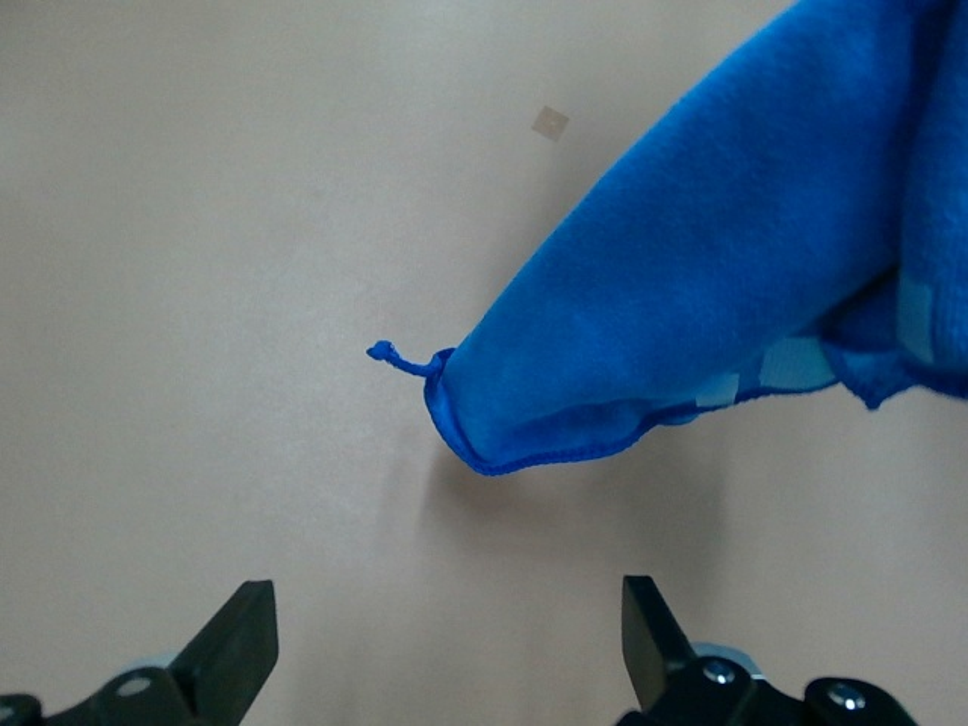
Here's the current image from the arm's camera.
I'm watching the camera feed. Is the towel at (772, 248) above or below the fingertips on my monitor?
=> Above
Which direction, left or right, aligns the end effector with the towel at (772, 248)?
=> Right
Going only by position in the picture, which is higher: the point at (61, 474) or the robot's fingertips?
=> The point at (61, 474)
